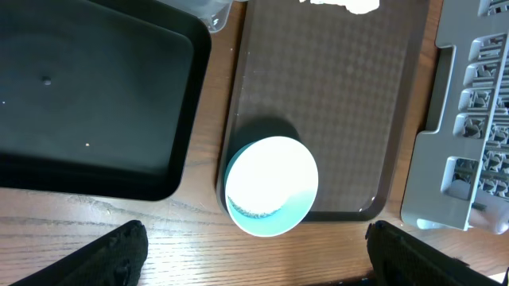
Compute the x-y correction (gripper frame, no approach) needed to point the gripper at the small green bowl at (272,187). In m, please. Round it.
Move 0.02m to the right and 0.13m down.
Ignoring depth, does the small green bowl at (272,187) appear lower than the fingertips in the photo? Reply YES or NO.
NO.
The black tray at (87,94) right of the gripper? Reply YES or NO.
NO
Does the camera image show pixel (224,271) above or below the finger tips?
In the camera image, pixel (224,271) is below the finger tips.
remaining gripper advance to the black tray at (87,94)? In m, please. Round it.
0.18m ahead.
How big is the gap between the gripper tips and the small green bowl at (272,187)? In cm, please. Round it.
Roughly 24cm.
